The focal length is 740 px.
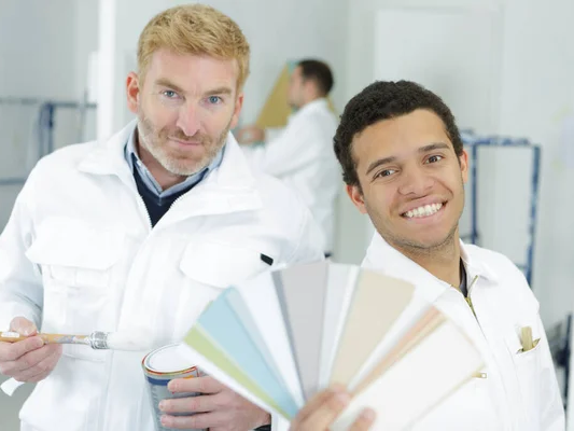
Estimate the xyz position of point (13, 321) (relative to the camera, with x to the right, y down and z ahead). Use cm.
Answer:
(-48, 19, 129)

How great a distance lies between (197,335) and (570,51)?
368 centimetres

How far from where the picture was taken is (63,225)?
55.9 inches

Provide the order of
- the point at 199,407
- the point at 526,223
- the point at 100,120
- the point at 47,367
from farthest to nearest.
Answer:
1. the point at 526,223
2. the point at 100,120
3. the point at 47,367
4. the point at 199,407

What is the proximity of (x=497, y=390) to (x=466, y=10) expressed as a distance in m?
3.53

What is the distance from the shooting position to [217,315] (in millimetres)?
835

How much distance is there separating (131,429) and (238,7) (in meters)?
3.01

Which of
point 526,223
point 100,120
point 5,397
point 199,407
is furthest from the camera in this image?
point 526,223

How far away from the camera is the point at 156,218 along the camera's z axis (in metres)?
1.42

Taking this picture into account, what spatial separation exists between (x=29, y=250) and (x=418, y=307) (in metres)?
0.89

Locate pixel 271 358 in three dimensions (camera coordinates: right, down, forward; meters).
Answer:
(-0.02, 0.16, 0.83)

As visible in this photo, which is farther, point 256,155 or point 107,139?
point 256,155

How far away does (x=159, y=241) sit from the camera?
54.1 inches

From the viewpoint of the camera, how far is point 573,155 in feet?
13.1

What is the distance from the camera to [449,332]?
2.65ft

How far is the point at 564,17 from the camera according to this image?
3.98m

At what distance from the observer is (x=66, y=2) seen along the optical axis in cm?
487

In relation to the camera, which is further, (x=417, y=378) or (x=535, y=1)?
(x=535, y=1)

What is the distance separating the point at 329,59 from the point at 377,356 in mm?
4432

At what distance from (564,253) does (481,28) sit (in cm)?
137

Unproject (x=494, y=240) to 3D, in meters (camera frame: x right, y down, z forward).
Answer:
(1.23, 0.15, 4.35)

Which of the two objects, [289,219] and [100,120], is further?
[100,120]

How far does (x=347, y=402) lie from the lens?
809mm
